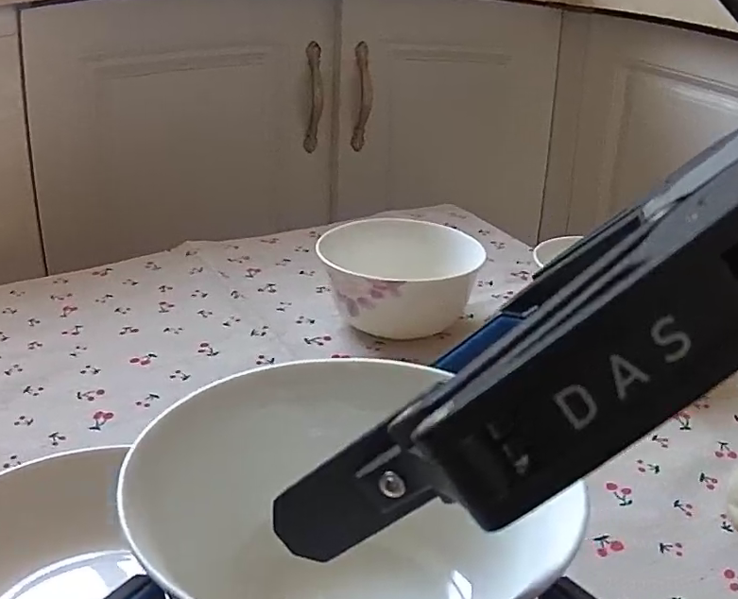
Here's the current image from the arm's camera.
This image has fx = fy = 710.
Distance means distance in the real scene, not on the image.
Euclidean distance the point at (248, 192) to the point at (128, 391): 508 mm
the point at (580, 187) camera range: 1047 mm
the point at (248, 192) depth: 869 mm
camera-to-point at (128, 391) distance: 397 mm
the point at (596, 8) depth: 878 mm
